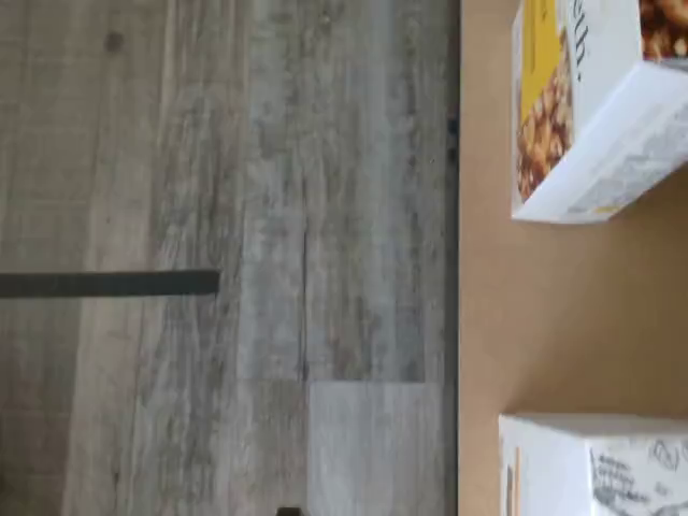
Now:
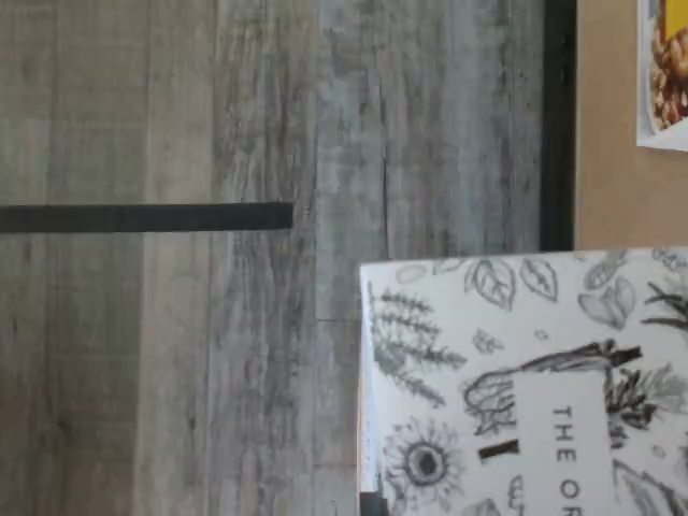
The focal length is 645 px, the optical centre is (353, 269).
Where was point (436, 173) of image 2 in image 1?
[351, 244]
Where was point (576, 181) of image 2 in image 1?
[458, 249]
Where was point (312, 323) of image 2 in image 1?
[233, 382]
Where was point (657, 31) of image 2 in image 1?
[518, 120]
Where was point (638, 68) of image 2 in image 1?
[510, 151]
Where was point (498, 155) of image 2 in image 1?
[407, 228]
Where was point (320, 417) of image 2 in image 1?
[237, 473]
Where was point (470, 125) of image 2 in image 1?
[382, 201]
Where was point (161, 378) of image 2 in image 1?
[90, 435]
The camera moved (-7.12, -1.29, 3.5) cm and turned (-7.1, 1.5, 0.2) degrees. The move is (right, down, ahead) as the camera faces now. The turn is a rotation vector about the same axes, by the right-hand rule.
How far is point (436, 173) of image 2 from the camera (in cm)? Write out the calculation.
Match in image 1: (351, 244)
Lens distortion: small
With the camera's turn undone = (351, 244) rotated by (7.1, -1.5, -0.2) degrees = (334, 163)
Parallax in x = 334 - 436 = -102 px
Pixels from centre = 334 - 353 = -19 px
Depth = (focal length * move right - pixels from centre * move ahead) / parallax = (645 * (-7.12) - (-19) * 3.5) / (-102) = (-4592.4 - (-66.5)) / (-102) = -4525.9 / (-102) = 44.4 cm
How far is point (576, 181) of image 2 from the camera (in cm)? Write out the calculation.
Match in image 1: (458, 249)
Lens distortion: small
With the camera's turn undone = (458, 249) rotated by (7.1, -1.5, -0.2) degrees = (442, 168)
Parallax in x = 442 - 576 = -134 px
Pixels from centre = 442 - 353 = 89 px
Depth = (focal length * move right - pixels from centre * move ahead) / parallax = (645 * (-7.12) - 89 * 3.5) / (-134) = (-4592.4 - 311.5) / (-134) = -4903.9 / (-134) = 36.6 cm
